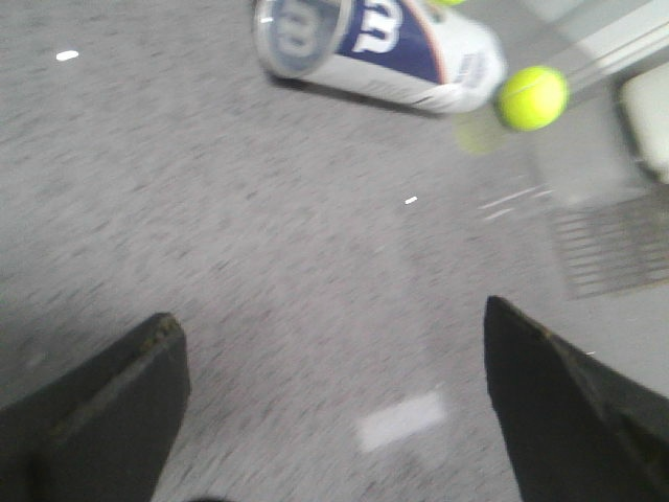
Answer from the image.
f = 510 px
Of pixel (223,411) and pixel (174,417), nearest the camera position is pixel (174,417).
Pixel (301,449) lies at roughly 25 centimetres from the camera.
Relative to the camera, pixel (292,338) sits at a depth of 27 centimetres.
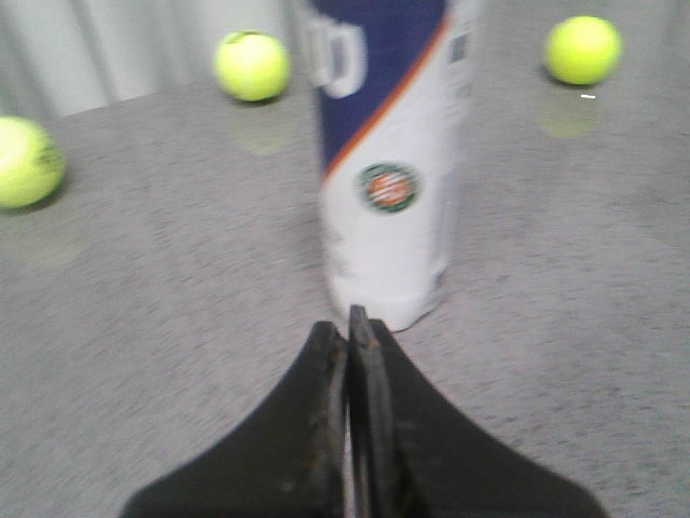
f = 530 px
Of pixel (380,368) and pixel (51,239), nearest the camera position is pixel (380,368).
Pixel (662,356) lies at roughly 30 centimetres from the camera.
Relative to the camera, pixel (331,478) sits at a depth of 7 centimetres.
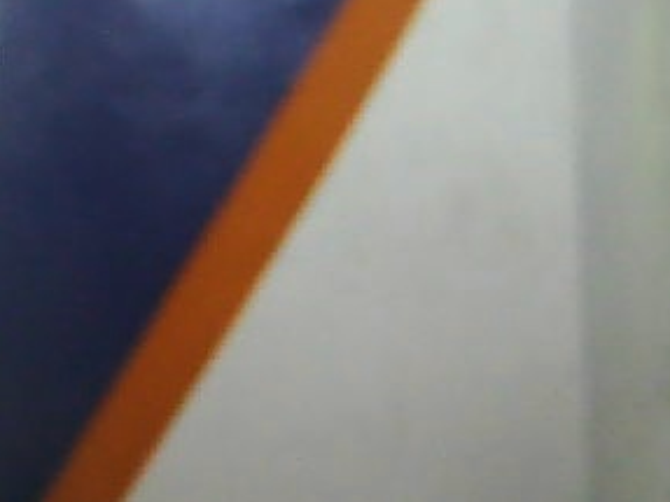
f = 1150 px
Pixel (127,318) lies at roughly 6 centimetres from the camera.
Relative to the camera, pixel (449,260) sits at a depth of 6 centimetres.
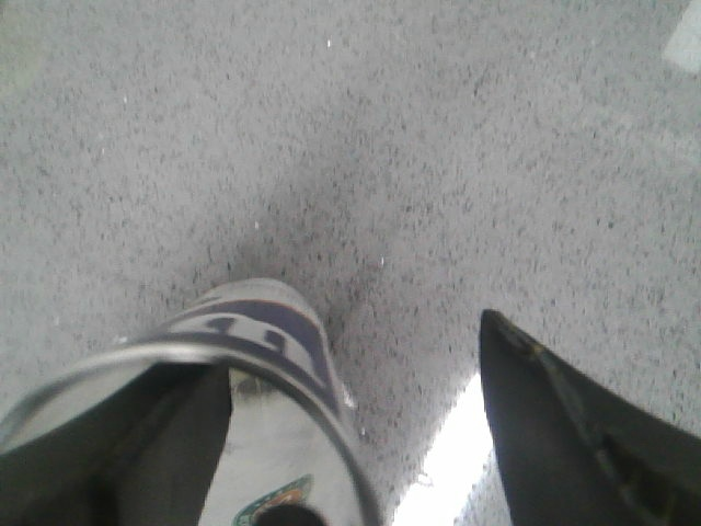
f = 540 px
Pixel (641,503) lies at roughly 7 centimetres from the camera.
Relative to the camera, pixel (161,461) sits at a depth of 9 centimetres.
